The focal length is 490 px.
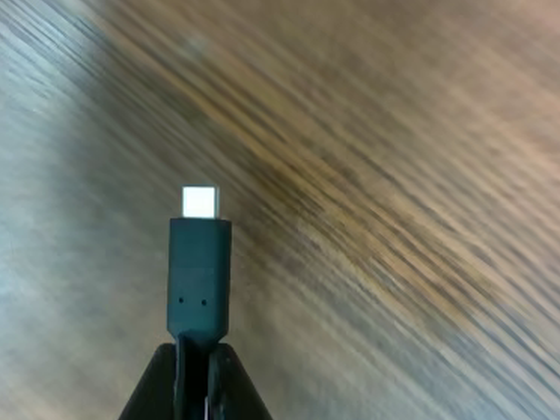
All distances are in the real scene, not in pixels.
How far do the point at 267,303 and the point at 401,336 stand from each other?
30 millimetres

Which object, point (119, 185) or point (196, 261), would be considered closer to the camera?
point (196, 261)

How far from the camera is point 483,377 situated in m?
0.12

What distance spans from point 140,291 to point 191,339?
2.8 cm

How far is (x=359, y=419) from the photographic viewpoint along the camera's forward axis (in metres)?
0.12

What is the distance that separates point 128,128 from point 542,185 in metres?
0.09

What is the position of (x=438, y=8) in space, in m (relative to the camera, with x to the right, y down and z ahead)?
(0.035, -0.045, 0.113)

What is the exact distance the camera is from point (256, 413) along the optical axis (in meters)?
0.07

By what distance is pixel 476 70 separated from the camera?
0.11 metres

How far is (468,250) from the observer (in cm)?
11.6

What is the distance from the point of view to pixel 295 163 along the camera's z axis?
114 mm

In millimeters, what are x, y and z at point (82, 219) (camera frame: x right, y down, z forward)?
(-48, 2, 113)

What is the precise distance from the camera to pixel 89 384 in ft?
0.38

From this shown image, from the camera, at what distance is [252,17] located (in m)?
0.11

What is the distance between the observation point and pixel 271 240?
0.11m

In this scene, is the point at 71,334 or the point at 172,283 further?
the point at 71,334

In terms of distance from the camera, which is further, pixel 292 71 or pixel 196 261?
pixel 292 71

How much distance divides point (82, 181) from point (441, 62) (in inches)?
3.42

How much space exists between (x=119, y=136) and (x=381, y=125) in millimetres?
61

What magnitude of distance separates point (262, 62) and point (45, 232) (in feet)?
0.22

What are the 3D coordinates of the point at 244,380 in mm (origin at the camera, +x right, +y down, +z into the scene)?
(-6, 27, 78)
